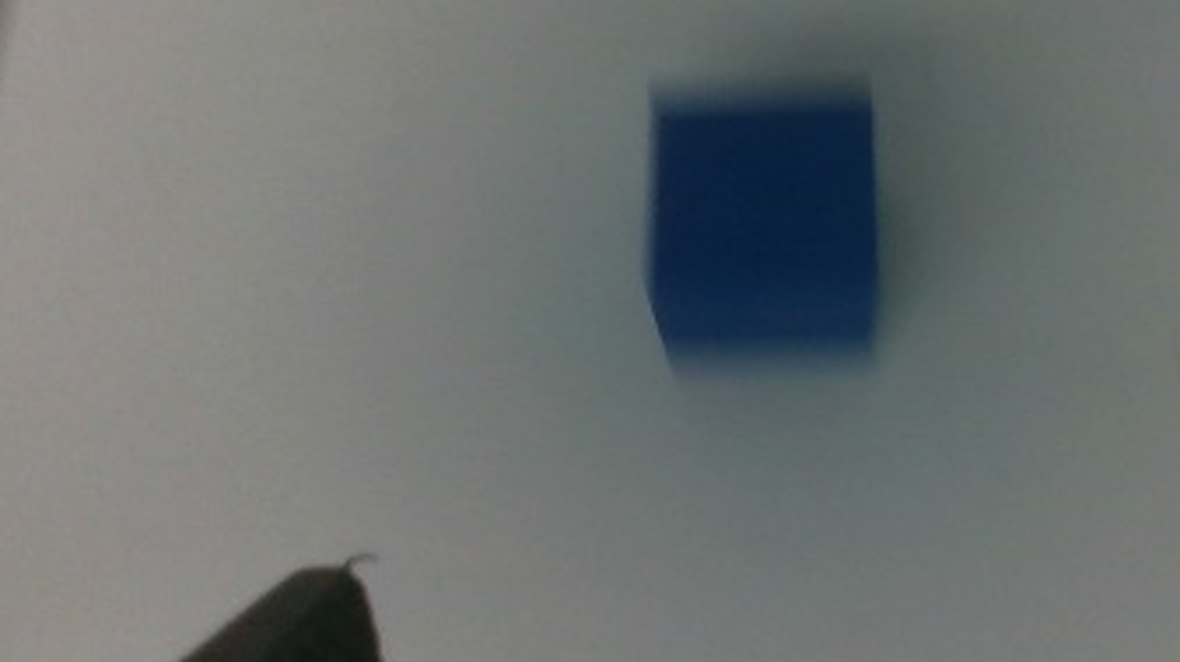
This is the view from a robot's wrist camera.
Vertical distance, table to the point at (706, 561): 0mm
